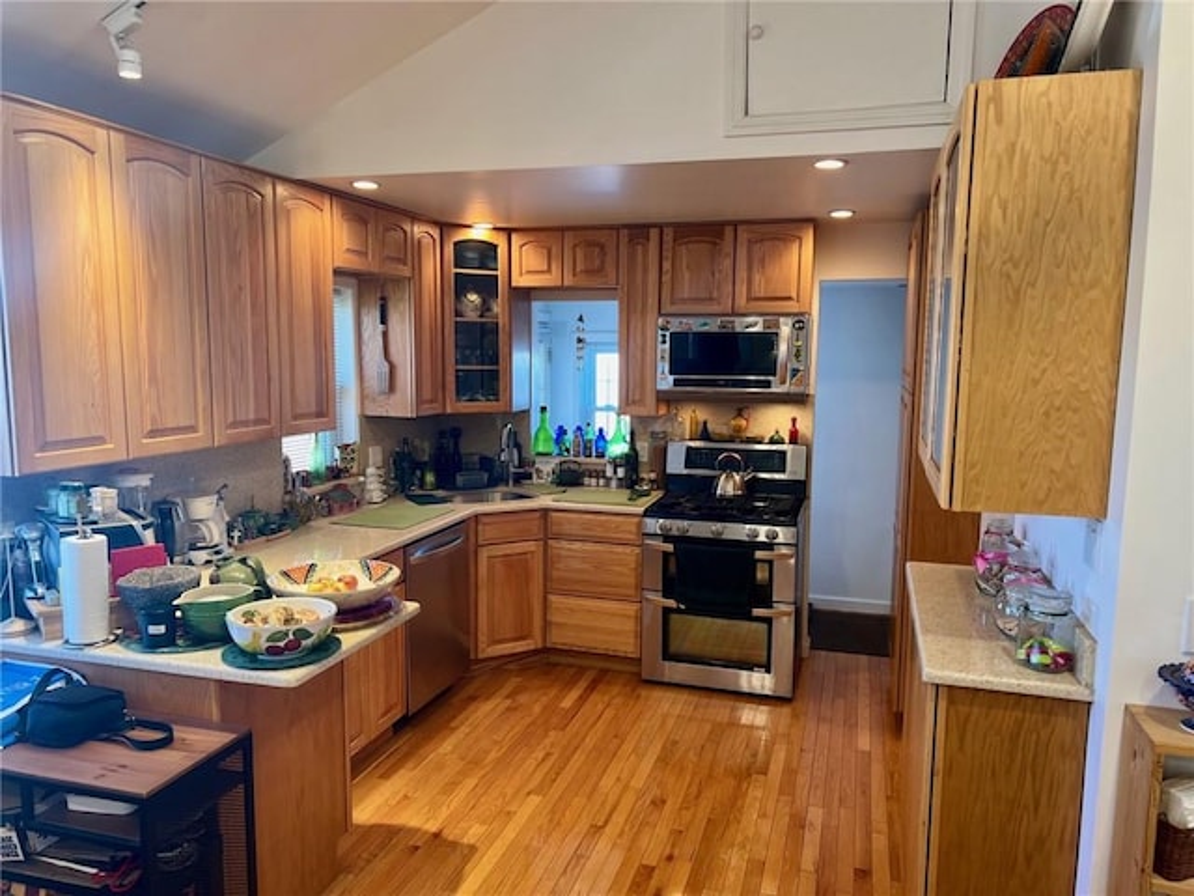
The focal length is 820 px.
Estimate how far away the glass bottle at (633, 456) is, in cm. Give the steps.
Edge pixels: (632, 427), (632, 493)
Real span ≈ 37.9 cm
Span in the image = 493 − 427 = 66 px
Distance from the camera = focal length × real span / span in the image = 820 × 37.9 / 66 = 470.9 cm
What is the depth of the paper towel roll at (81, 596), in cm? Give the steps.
Edge pixels: (83, 532), (84, 646)
Real span ≈ 30.5 cm
Span in the image = √((84 − 83)² + (646 − 532)²) = 114 px
Distance from the camera = focal length × real span / span in the image = 820 × 30.5 / 114 = 219.4 cm
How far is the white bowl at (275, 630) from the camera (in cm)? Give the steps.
Edge pixels: (225, 623), (335, 619)
Real span ≈ 28.1 cm
Span in the image = √((335 − 225)² + (623 − 619)²) = 110 px
Distance from the camera = focal length × real span / span in the image = 820 × 28.1 / 110 = 209.5 cm
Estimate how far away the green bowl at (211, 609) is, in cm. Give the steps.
Edge pixels: (176, 600), (254, 600)
Real span ≈ 21.3 cm
Span in the image = 254 − 176 = 78 px
Distance from the camera = focal length × real span / span in the image = 820 × 21.3 / 78 = 223.9 cm
